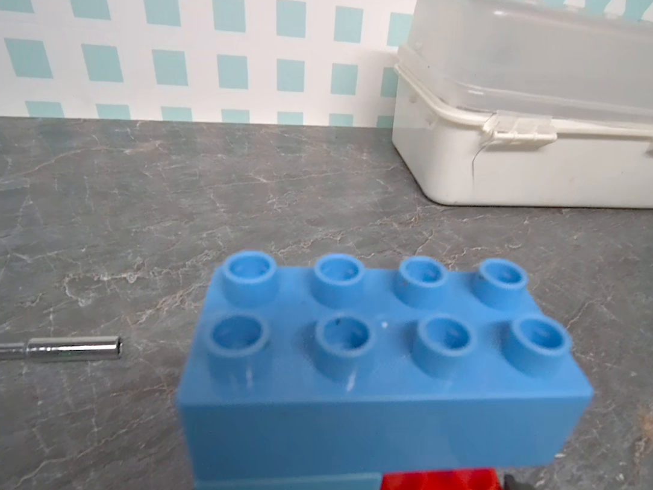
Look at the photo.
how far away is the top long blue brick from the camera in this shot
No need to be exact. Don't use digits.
six centimetres
